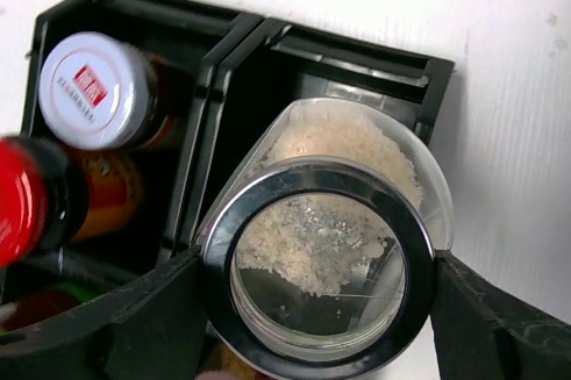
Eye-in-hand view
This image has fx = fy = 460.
* **the cap at (93, 84) width across:** 6.3 cm
* **sensor-to-cap at (93, 84) distance:** 24.1 cm
* **d(the red-lidded jar at (44, 194), the cap at (93, 84)):** 6.4 cm
